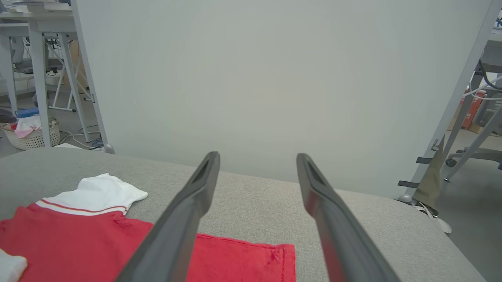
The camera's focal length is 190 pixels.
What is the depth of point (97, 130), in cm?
156.5
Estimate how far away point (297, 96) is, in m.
0.59
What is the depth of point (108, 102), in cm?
74.4
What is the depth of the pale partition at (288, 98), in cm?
63.1
